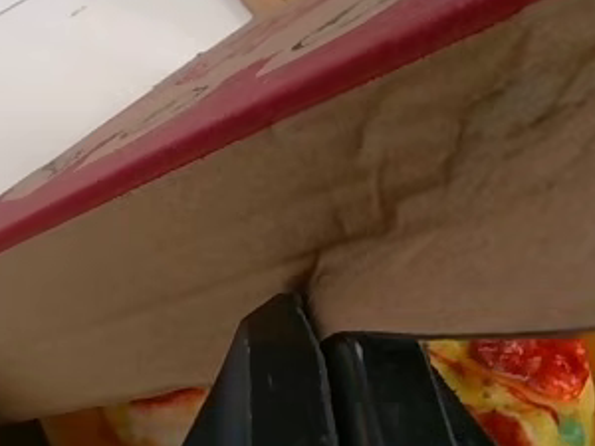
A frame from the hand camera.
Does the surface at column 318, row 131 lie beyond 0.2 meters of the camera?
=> no
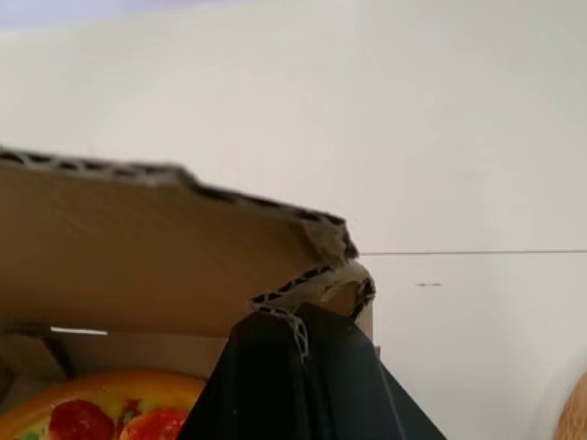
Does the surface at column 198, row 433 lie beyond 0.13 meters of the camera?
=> no
